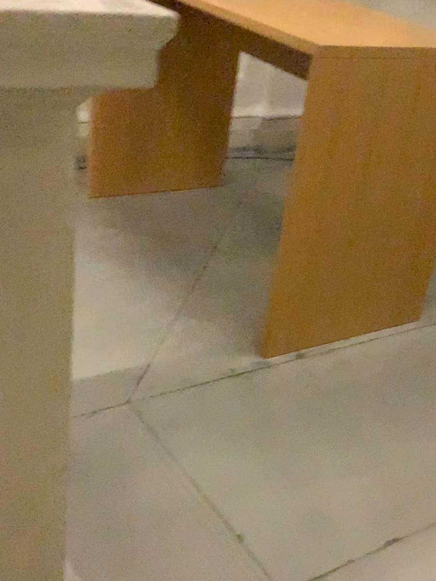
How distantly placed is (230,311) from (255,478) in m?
0.98

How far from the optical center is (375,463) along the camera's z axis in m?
2.33

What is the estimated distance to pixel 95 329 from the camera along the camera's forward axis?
281 cm

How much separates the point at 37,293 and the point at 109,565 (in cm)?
95

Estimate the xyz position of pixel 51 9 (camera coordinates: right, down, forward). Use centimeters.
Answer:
(-20, -33, 94)

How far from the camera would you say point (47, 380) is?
1262 millimetres

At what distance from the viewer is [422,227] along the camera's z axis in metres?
2.93

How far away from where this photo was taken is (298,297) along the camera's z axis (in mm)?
2751

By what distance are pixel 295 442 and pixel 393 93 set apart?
46.2 inches

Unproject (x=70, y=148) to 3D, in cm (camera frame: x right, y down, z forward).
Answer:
(-21, -20, 110)

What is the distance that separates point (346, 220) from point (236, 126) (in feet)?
7.60

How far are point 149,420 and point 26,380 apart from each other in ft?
3.85

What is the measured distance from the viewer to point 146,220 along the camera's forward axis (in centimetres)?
377

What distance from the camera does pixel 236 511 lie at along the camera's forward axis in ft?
6.82

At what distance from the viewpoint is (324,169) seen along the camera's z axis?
2.51 m

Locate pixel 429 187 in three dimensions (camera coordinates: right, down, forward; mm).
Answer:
(786, -380, 2855)

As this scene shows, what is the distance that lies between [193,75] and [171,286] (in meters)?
1.24

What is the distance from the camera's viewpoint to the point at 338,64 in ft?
7.70
